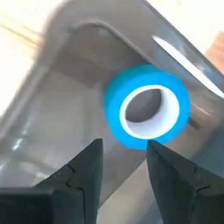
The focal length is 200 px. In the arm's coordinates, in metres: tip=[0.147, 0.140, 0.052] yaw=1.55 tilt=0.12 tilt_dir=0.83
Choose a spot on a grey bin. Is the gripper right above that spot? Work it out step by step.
Grey bin: pixel (25, 134)
Going straight down, the gripper lands at: (117, 116)
Gap right in the picture ≈ -0.077 m
Gap up in the picture ≈ -0.031 m
Picture right, in the arm's axes = (cos(yaw), sin(yaw)) = (cos(1.55), sin(1.55)) = (0.021, 1.000)
Picture up, in the arm's axes = (-sin(yaw), cos(yaw)) = (-1.000, 0.021)
Move = gap right × picture right + gap up × picture up = -0.077 × (0.021, 1.000) + (-0.031) × (-1.000, 0.021) = (0.029, -0.078) m
New position = tip + move = (0.147, 0.140) + (0.029, -0.078) = (0.176, 0.062) m
Length of the move = √(0.029² + (-0.078)²) = 0.083 m
Lined up (within 0.02 m)? 0.083 ≥ 0.02, so no
